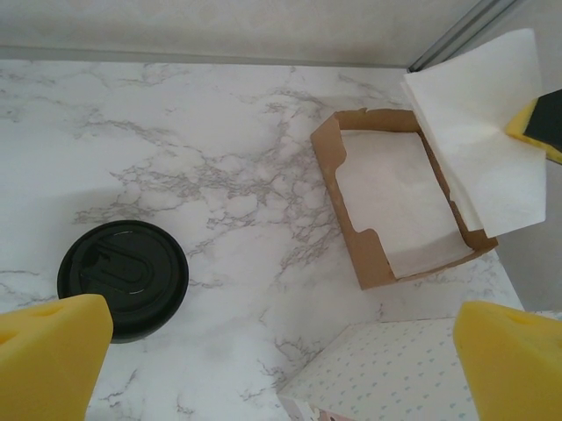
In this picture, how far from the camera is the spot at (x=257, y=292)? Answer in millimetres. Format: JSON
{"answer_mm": 346}
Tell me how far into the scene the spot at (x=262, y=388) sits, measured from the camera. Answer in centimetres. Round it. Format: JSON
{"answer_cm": 32}
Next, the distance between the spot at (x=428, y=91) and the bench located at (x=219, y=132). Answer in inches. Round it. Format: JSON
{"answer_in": 9}
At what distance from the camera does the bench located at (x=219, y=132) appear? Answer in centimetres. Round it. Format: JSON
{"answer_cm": 39}
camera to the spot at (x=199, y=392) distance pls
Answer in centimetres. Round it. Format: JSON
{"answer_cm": 29}
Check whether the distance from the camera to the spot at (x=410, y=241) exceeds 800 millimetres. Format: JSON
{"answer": false}
